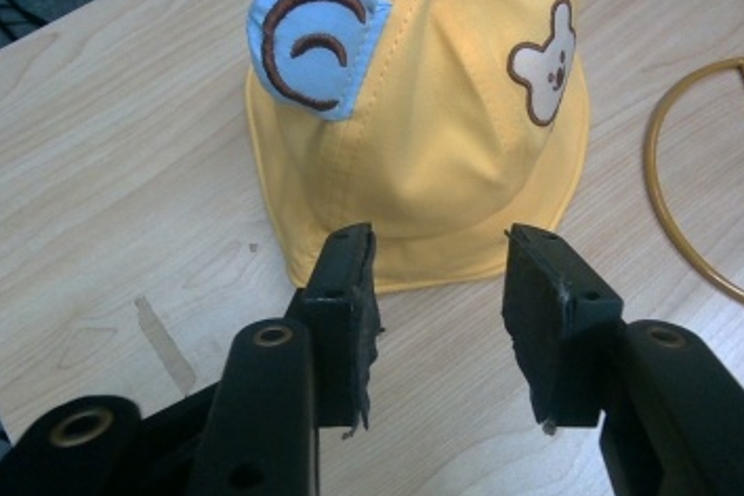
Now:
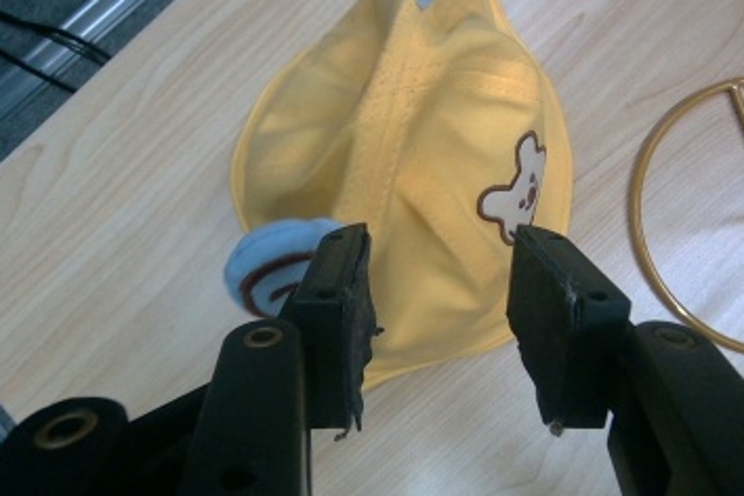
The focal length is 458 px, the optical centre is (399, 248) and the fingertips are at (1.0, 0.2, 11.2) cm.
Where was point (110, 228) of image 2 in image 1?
[109, 115]
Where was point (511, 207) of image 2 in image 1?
[542, 74]
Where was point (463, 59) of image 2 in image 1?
out of view
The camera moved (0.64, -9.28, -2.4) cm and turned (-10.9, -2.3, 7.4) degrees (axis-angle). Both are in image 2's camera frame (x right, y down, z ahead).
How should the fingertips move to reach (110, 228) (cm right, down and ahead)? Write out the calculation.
Match in image 1: (109, 115)
Lens distortion: small
Corrected for the turn = (109, 115) rotated by (10.9, 2.3, -7.4) degrees = (95, 59)
Parallax in y = 59 − 228 = -169 px
Pixels from centre = 59 − 248 = -189 px
Depth = (focal length × move down − pixels from centre × move ahead) / parallax = (458 × (-9.28) − (-189) × (-2.4)) / (-169) = (-4250.24 − 453.6) / (-169) = -4703.84 / (-169) = 27.8 cm
Right of the camera ≈ -17.7 cm
Down from the camera ≈ -1.3 cm
Offset = (right, down, depth) − fingertips = (-17.7, -1.3, 27.8) − (1.0, 0.2, 11.2) = (-18.7, -1.5, 16.6) cm
Between the fingers? no
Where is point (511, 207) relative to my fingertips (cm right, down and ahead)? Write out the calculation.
Match in image 1: (542, 74)
Lens distortion: small
Corrected for the turn = (542, 74) rotated by (10.9, 2.3, -7.4) degrees = (546, -59)
Parallax in y = -59 − 207 = -266 px
Pixels from centre = -59 − 248 = -307 px
Depth = (focal length × move down − pixels from centre × move ahead) / parallax = (458 × (-9.28) − (-307) × (-2.4)) / (-266) = (-4250.24 − 736.8) / (-266) = -4987.04 / (-266) = 18.7 cm
Right of the camera = (x − centre x) × depth / focal length = (511 − 399) × 18.7 / 458 = 4.6 cm
Down from the camera = (y − centre y) × depth / focal length = (207 − 248) × 18.7 / 458 = -1.7 cm
Offset = (right, down, depth) − fingertips = (4.6, -1.7, 18.7) − (1.0, 0.2, 11.2) = (3.6, -1.9, 7.5) cm
Between the fingers? no
